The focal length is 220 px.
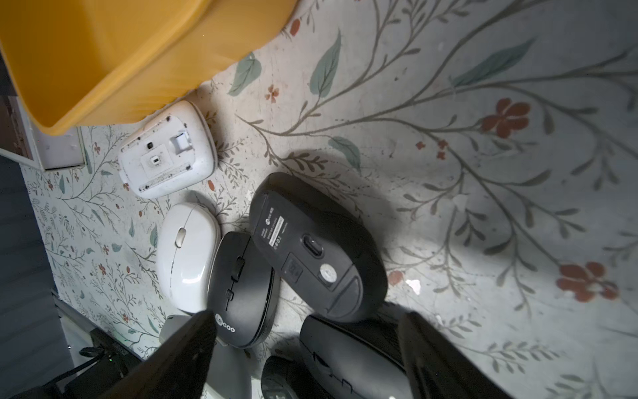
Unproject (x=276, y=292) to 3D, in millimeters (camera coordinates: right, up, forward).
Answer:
(-26, -71, 175)

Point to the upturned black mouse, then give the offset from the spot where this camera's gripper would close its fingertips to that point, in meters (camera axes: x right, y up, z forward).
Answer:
(311, 248), offset (0.000, 0.022, 0.033)

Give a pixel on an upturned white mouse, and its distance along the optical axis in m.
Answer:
(165, 151), 0.175 m

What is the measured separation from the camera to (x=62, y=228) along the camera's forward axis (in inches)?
15.21

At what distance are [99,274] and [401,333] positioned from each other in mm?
455

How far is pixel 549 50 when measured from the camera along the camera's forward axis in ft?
0.296

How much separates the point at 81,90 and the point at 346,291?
0.277 m

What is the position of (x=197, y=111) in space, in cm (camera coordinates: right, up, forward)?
(-8.2, 5.7, 16.4)

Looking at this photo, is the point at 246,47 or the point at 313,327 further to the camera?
the point at 313,327

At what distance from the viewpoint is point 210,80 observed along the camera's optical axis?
17.3cm

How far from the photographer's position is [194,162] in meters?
0.167

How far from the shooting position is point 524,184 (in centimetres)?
10.2

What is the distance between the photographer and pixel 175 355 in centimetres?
7.0

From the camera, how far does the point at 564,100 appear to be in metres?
0.091

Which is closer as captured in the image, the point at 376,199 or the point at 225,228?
the point at 376,199

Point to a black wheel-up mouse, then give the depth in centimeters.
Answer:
(241, 287), 16.9 centimeters

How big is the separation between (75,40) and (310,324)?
0.306 m

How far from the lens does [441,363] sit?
6.8 cm

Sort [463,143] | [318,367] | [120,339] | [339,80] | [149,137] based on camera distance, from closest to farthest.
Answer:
1. [463,143]
2. [339,80]
3. [318,367]
4. [149,137]
5. [120,339]

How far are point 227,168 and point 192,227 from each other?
5.7 centimetres
